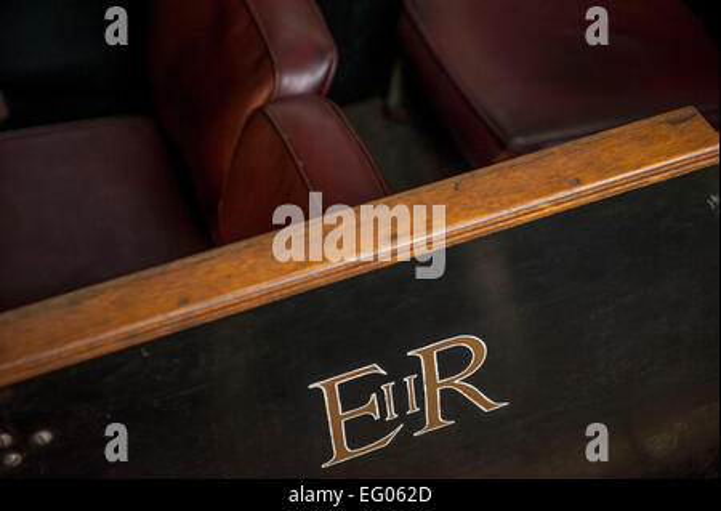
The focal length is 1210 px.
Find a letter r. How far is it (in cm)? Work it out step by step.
Pixel: (451, 382)
Edge pixels: (435, 430), (463, 337)
Size in pixels = √((463 - 435)² + (430 - 337)²) = 97 px
Real size ≈ 8.5 cm
Depth = focal length · real size / size in pixels = 1210 · 8.5 / 97 = 106.0 cm
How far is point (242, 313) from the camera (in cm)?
92.1
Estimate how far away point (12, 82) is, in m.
1.386
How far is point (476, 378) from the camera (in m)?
1.064
